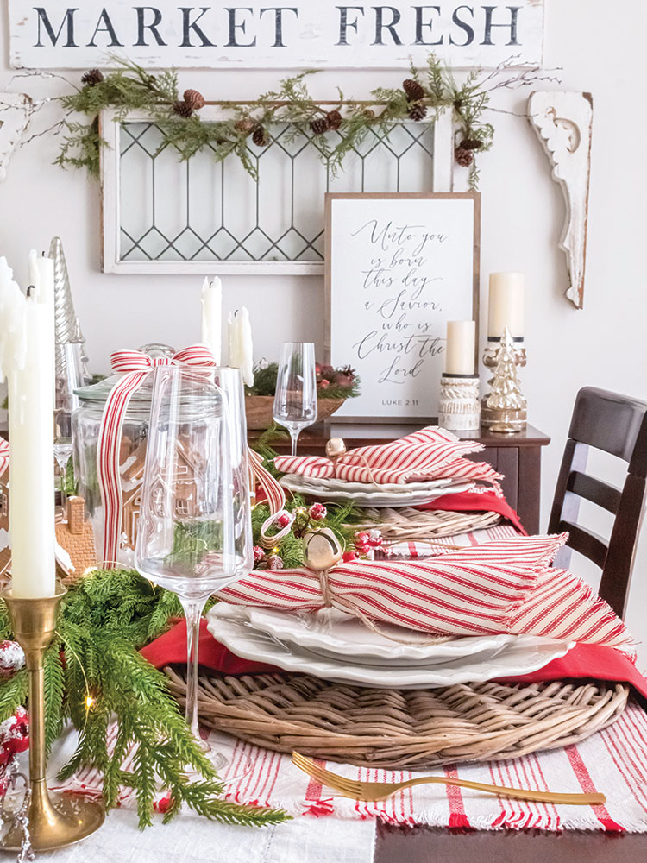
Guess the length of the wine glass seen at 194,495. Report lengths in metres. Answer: Approx. 0.257 m
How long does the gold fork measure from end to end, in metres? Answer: Approx. 0.211 m
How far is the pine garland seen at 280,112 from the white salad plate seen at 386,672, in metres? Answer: Approx. 2.148 m
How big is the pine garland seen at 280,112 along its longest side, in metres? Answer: Approx. 1.027 m
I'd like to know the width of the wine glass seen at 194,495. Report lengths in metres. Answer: Approx. 0.074 m
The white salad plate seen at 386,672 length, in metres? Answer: Approx. 0.266 m
